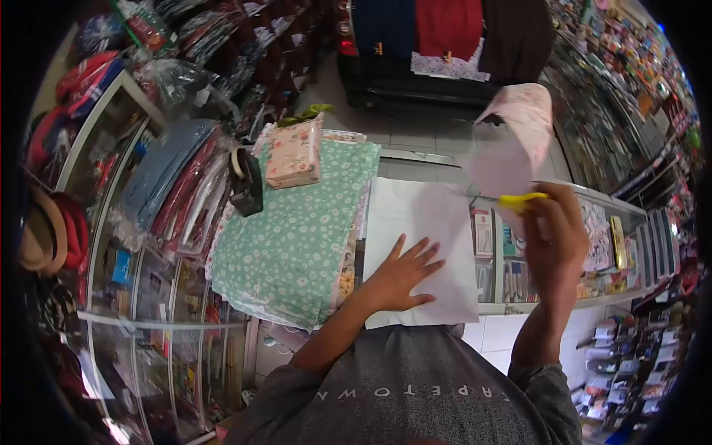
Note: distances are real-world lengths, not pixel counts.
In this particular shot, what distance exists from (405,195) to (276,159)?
1.026ft

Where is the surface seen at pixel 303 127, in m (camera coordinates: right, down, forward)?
(-0.151, -0.226, 0.521)

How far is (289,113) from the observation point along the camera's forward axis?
5.523 ft

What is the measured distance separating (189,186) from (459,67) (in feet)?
4.710

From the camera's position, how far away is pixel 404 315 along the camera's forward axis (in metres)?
0.420

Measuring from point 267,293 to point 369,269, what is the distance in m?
0.232

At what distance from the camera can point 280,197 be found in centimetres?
53.2

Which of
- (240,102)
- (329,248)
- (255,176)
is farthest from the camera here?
(240,102)

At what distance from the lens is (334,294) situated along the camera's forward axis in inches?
17.37

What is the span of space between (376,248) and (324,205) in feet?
0.497

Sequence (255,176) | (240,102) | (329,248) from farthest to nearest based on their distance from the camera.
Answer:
1. (240,102)
2. (255,176)
3. (329,248)

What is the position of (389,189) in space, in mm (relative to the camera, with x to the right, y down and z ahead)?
(57, -66, 518)

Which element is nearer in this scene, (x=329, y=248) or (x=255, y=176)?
(x=329, y=248)

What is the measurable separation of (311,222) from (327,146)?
21.3cm

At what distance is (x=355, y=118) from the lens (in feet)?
5.860

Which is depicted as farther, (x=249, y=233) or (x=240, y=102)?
(x=240, y=102)

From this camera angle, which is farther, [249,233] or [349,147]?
[349,147]

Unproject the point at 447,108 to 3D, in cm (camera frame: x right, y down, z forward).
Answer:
(64.2, -85.6, 153.3)

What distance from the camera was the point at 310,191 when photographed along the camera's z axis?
0.529 meters

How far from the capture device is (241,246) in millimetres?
477

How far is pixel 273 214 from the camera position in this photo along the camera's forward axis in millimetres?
515

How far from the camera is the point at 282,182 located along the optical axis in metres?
0.510

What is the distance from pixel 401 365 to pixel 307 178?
425 millimetres
